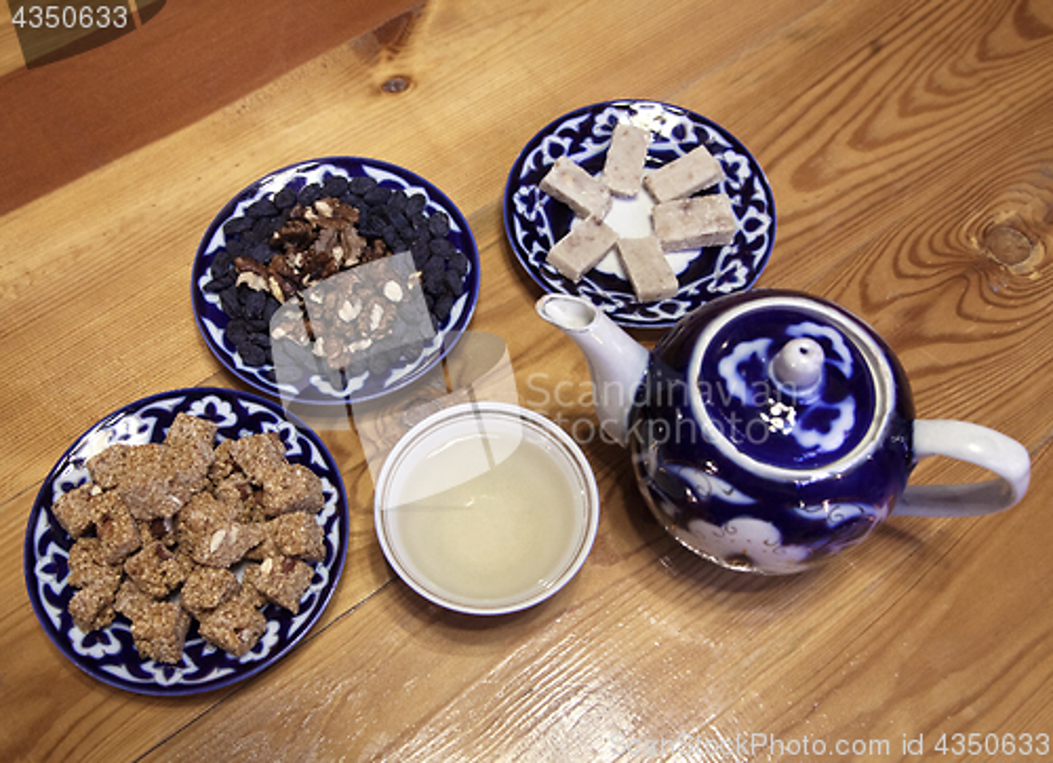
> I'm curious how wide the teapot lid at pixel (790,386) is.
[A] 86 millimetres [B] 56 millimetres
A
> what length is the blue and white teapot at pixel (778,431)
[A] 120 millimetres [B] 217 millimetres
B
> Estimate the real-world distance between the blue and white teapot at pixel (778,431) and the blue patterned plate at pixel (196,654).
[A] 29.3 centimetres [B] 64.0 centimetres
A
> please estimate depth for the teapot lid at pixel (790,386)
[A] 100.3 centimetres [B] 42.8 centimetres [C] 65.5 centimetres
B
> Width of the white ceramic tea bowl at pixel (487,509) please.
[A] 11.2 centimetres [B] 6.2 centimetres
A
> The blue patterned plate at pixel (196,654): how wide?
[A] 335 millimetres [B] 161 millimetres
B
